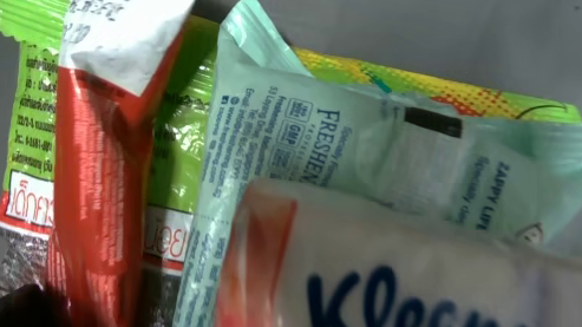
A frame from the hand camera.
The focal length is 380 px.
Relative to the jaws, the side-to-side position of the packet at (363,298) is 1.8 cm right.
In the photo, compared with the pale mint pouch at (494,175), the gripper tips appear lower.
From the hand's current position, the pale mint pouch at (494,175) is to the right.
